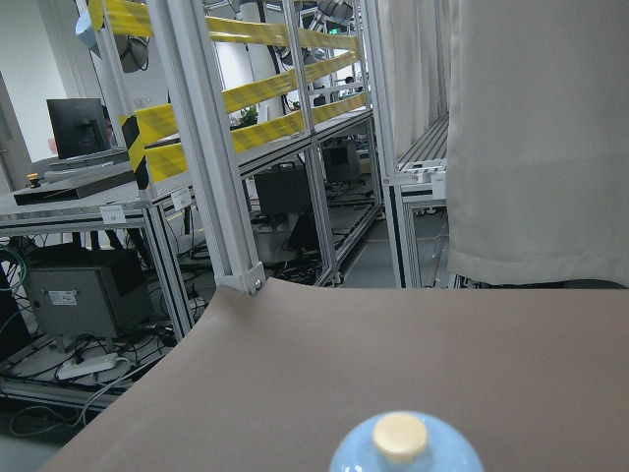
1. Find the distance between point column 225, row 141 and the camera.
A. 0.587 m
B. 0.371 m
B.
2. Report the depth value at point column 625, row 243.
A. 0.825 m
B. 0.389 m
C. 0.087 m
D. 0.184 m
A.
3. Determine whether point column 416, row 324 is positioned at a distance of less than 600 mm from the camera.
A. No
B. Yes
B.
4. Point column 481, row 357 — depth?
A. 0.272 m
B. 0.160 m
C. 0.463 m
A.
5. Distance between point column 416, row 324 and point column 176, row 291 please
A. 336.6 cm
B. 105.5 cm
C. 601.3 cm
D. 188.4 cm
B.
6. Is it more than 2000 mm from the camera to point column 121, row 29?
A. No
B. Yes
A.
